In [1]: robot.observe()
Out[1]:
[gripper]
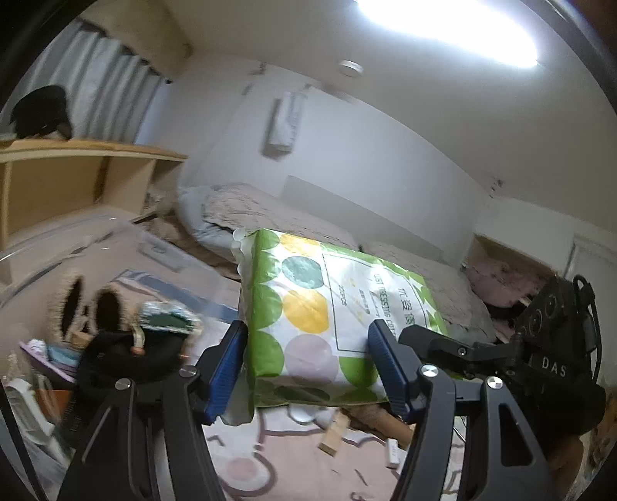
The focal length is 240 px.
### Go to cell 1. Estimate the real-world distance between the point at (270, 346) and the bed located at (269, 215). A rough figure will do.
83 centimeters

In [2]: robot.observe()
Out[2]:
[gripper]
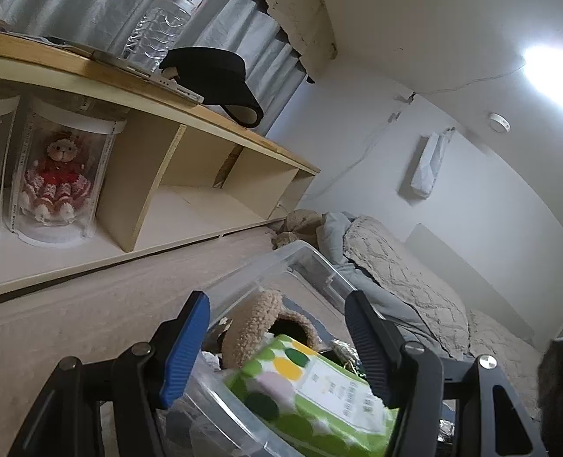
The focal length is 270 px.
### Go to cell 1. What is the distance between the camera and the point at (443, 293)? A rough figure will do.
103 centimeters

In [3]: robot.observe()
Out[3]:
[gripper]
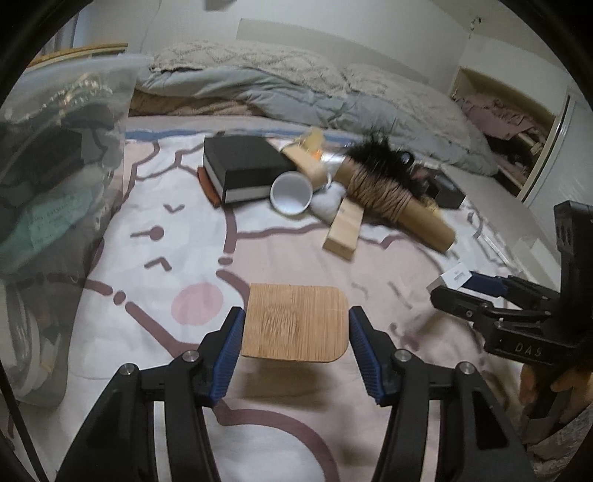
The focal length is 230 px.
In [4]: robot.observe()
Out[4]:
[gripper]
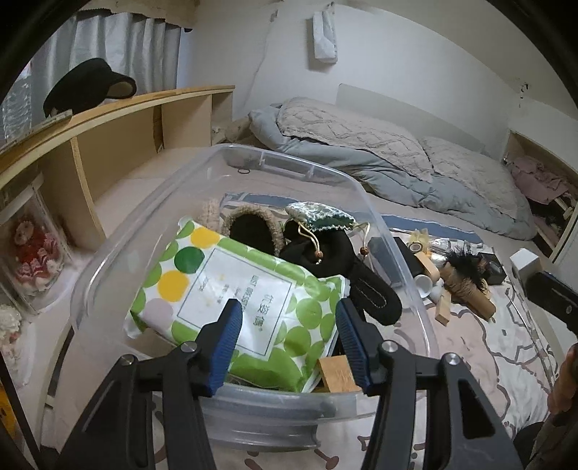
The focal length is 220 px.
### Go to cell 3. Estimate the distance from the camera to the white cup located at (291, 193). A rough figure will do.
27 centimeters

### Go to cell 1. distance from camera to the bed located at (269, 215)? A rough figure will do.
89 centimeters

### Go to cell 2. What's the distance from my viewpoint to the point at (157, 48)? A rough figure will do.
28 centimeters

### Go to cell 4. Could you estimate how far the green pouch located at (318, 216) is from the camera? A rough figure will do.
29 centimeters

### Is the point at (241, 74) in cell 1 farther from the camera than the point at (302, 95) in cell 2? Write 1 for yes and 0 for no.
0

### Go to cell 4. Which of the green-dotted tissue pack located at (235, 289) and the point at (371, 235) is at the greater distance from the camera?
the point at (371, 235)

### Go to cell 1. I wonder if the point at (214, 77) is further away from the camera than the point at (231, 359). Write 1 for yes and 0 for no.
1

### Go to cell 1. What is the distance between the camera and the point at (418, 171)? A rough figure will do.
124 centimeters

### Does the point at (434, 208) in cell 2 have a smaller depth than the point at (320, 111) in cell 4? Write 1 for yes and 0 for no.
0

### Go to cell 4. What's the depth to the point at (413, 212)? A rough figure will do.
75 centimeters

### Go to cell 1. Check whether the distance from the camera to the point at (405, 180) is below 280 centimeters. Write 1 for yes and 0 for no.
1

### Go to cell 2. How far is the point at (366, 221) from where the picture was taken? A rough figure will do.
107 centimeters

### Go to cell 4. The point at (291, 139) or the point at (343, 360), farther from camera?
the point at (291, 139)

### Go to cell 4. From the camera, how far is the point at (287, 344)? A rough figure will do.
15 centimeters

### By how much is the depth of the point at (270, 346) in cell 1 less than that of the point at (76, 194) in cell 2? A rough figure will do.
24 centimeters

